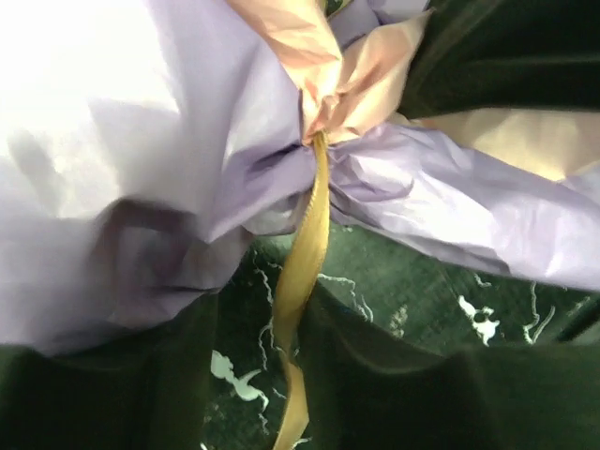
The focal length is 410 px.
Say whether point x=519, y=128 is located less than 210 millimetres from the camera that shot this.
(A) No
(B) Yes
B
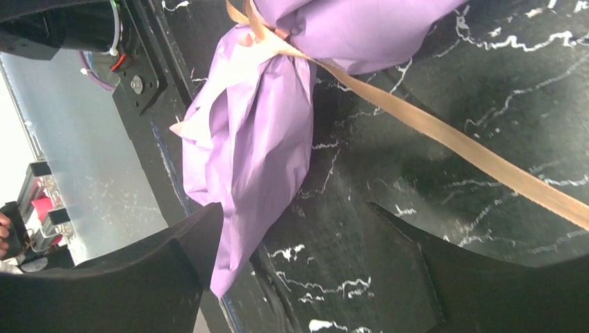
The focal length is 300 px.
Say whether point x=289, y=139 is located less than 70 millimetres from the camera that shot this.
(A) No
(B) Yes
A
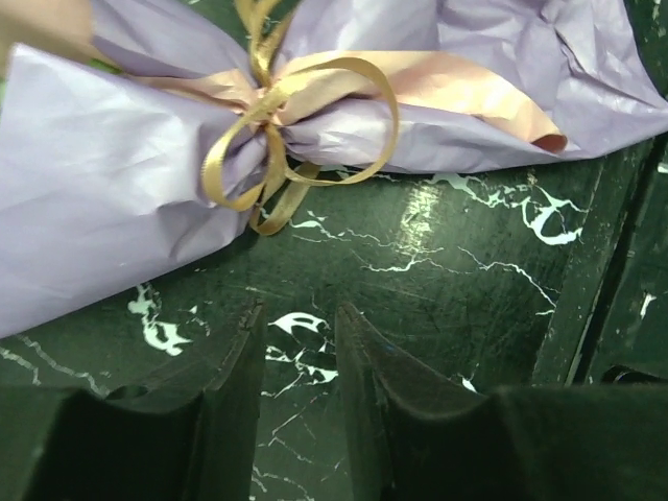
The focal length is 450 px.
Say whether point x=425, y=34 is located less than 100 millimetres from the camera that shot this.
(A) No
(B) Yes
A
